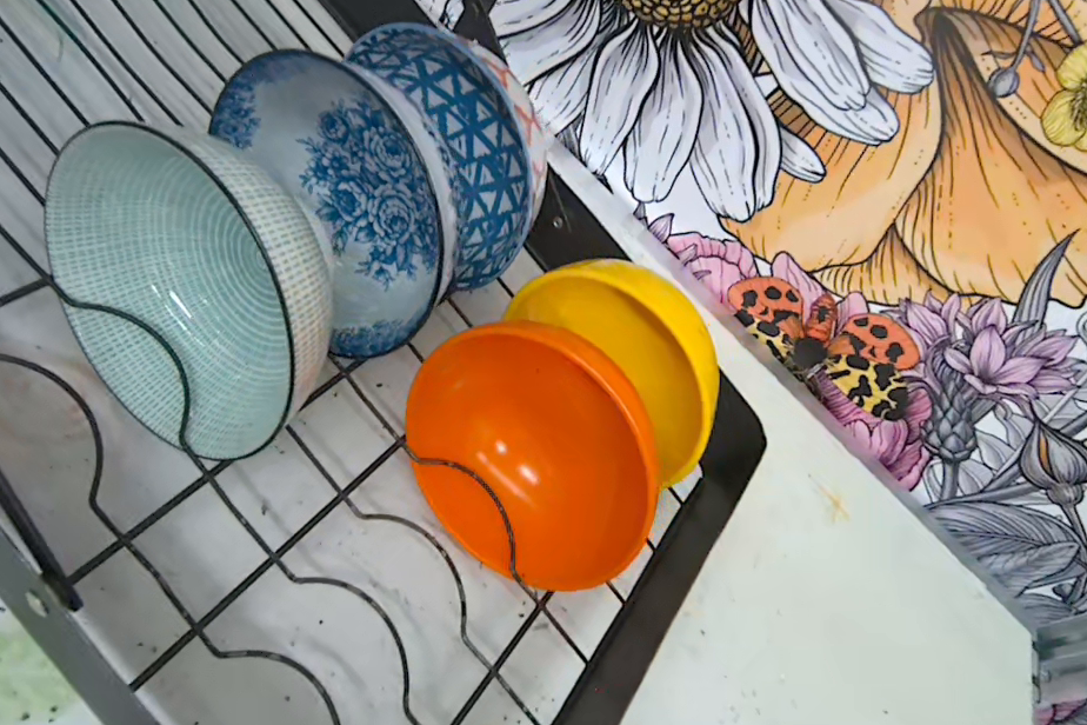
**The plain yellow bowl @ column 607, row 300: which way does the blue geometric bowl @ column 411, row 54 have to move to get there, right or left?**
right

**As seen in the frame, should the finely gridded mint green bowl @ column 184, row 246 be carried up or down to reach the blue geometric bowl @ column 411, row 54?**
up

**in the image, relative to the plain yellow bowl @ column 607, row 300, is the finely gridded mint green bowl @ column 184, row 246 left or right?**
left

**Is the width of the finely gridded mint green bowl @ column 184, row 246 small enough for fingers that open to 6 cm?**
no

